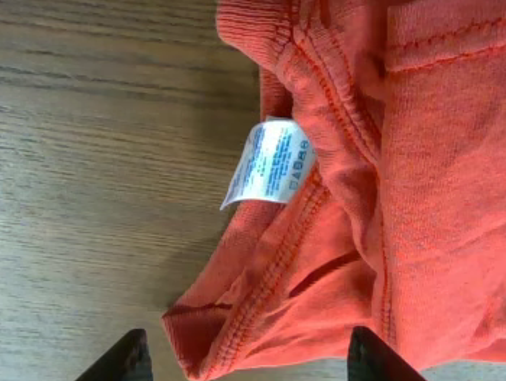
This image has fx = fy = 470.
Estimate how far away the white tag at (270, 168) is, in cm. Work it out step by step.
Real span ~ 2.2 cm
Edges: (241, 158), (303, 181)
Span in the image = sqrt((303 - 241)**2 + (181 - 158)**2) = 66 px
Distance = focal length * real span / span in the image = 470 * 2.2 / 66 = 15.7 cm
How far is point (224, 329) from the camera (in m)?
0.19
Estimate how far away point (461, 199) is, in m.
0.13
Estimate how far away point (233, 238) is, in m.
0.18
